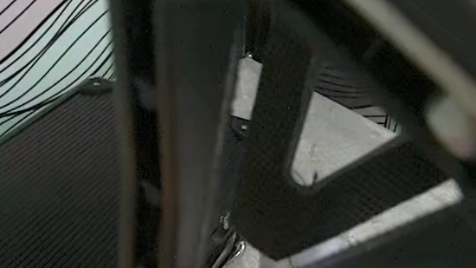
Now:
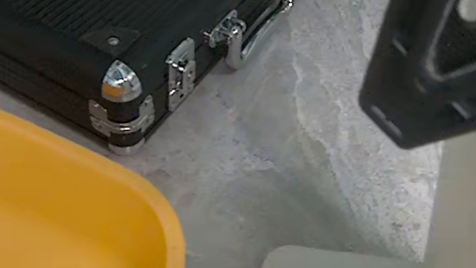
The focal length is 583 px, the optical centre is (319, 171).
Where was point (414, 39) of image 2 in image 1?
moved
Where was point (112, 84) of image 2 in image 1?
out of view
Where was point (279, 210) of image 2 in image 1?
out of view
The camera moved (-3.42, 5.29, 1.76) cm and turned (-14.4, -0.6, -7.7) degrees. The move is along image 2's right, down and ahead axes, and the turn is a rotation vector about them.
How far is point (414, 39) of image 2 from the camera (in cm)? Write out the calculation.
Match in image 1: it moved, so can't triangulate
Depth ≈ 10.3 cm
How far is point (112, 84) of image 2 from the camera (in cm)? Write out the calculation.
Match in image 1: out of view, so can't triangulate
Depth ≈ 32.2 cm
